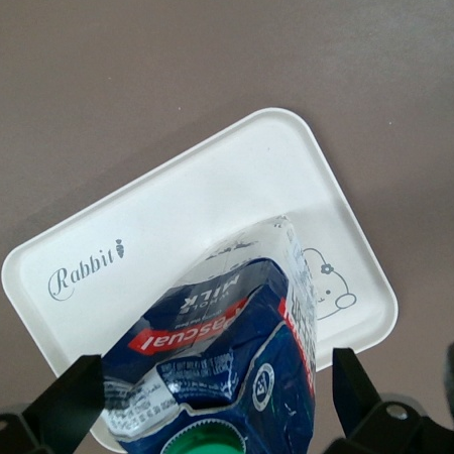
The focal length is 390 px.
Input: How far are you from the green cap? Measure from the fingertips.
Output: About 5 centimetres.
